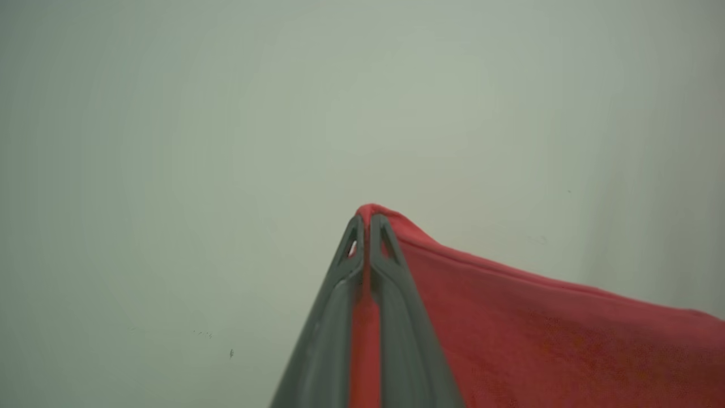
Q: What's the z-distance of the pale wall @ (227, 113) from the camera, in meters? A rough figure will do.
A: 0.40 meters
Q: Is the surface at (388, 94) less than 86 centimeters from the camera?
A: Yes
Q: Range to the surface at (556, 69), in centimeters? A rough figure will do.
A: 57 centimeters
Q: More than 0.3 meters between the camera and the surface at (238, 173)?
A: Yes
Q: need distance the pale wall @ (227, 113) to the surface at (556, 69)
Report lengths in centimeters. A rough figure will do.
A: 66 centimeters
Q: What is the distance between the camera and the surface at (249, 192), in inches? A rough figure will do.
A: 15 inches
